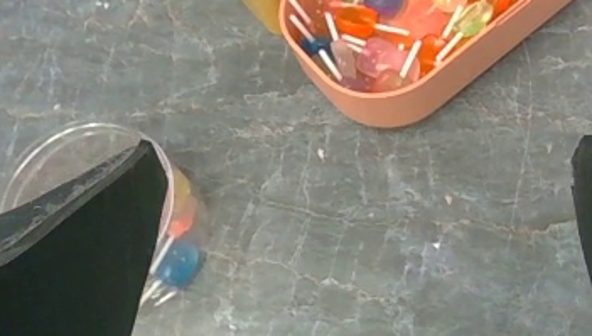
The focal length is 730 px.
Seen from the camera, the spot at 262,311 lies at a depth of 36.7 cm.
Comparing the spot at 61,100 and the spot at 314,250, the smaller distance from the camera belongs to the spot at 314,250.
The distance between the lens and the spot at 201,262 is 38.6 cm.
The actual distance between the spot at 314,250 and the spot at 226,168 is close to 7.0 cm.
